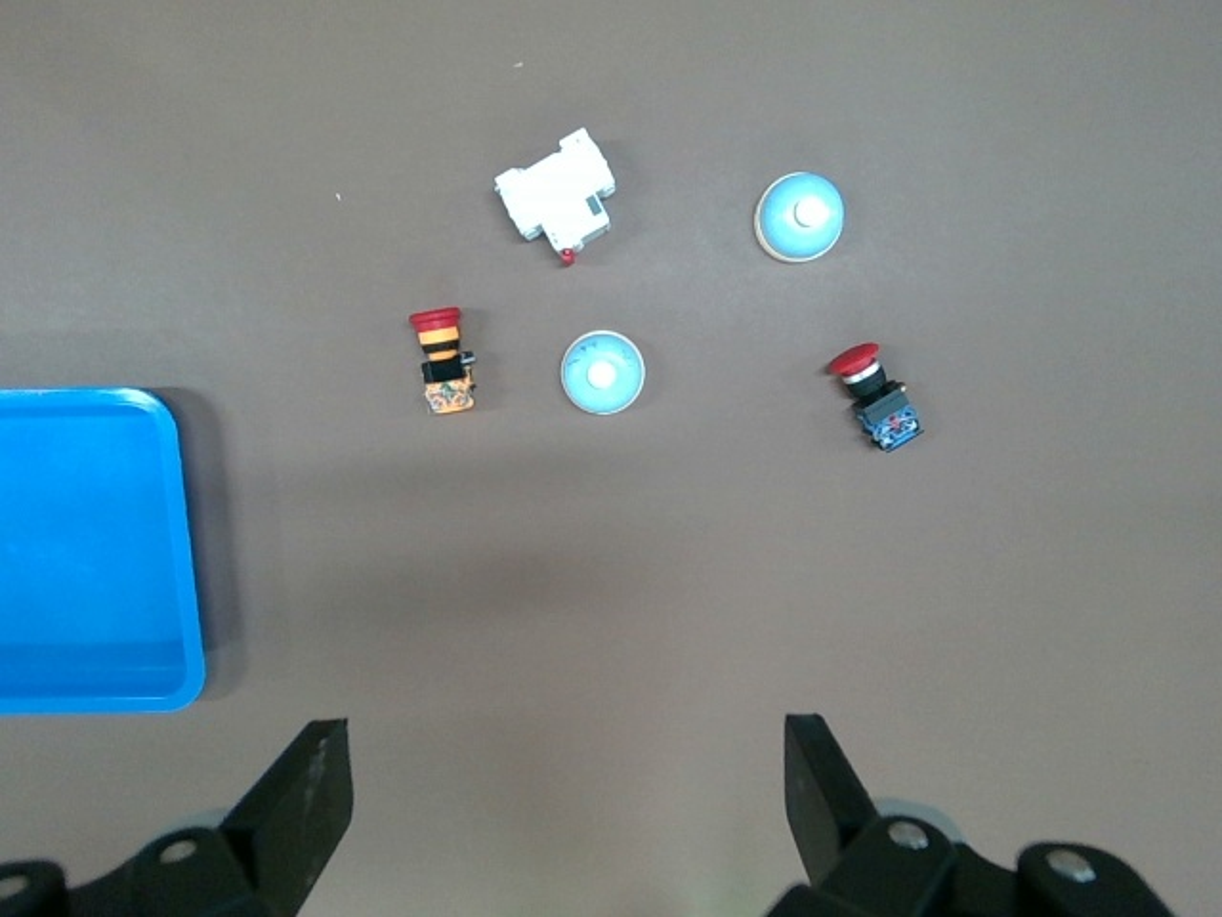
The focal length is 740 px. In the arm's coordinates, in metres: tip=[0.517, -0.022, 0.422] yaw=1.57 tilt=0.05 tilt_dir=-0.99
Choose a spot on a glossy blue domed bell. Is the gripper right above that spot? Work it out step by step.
Glossy blue domed bell: pixel (799, 214)
Spot straight below the gripper: (619, 459)
Gap right in the image ≈ 0.128 m
Gap up in the image ≈ 0.177 m
Image right, in the arm's axes = (cos(yaw), sin(yaw)) = (cos(1.57), sin(1.57)) = (0.001, 1.000)
Image up, in the arm's axes = (-sin(yaw), cos(yaw)) = (-1.000, 0.001)
Move = gap right × image right + gap up × image up = 0.128 × (0.001, 1.000) + 0.177 × (-1.000, 0.001) = (-0.177, 0.128) m
New position = tip + move = (0.517, -0.022) + (-0.177, 0.128) = (0.340, 0.106) m
Length of the move = √((-0.177)² + 0.128²) = 0.218 m
Lined up (within 0.02 m)? 0.218 ≥ 0.02, so no
